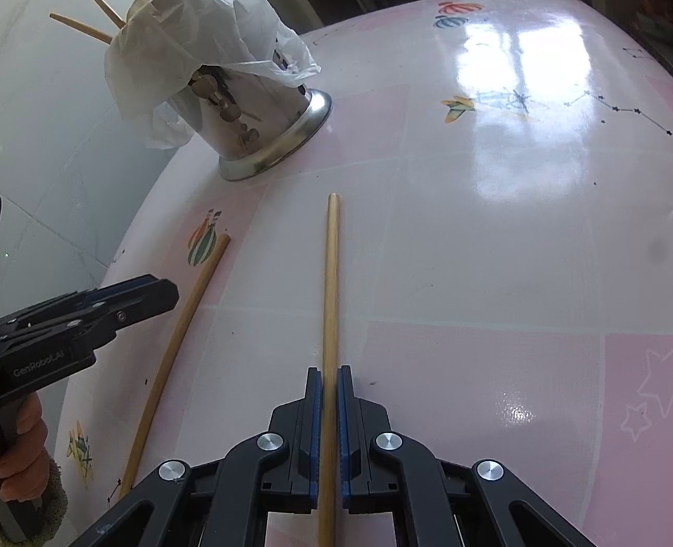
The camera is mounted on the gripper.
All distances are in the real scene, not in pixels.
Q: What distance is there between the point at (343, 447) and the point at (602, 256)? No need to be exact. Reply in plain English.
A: Taking depth into account, the point at (343, 447) and the point at (602, 256) are 12cm apart.
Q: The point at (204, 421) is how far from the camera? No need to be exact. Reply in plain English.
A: From the viewpoint of this photo, the point at (204, 421) is 15cm away.
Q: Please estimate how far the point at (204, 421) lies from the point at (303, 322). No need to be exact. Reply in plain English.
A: In the real scene, the point at (204, 421) and the point at (303, 322) are separated by 8cm, point to point.
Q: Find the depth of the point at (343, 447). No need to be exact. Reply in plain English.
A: The depth of the point at (343, 447) is 8cm.
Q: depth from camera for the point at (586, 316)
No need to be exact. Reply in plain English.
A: The camera sees the point at (586, 316) at a depth of 9cm.
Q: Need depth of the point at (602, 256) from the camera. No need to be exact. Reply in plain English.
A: The range from the camera to the point at (602, 256) is 10cm.
